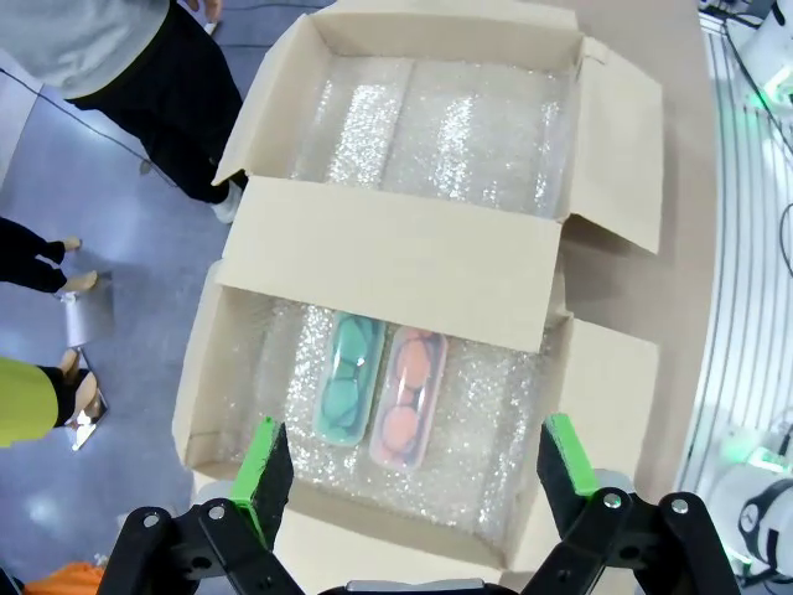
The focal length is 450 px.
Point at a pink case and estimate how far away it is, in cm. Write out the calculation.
Location: (416, 358)
Endpoints: (380, 393), (435, 405)
Apparent size = √((435 - 380)² + (405 - 393)²) = 56 px
Physical size ≈ 6.4 cm
Distance = focal length × physical size / apparent size = 450 × 6.4 / 56 = 51.4 cm
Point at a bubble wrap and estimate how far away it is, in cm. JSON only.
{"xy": [491, 384], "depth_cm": 49.1}
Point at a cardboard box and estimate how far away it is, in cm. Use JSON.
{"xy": [483, 294], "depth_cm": 40.8}
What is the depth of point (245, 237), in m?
0.475
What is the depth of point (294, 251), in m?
0.460
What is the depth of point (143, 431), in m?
1.584
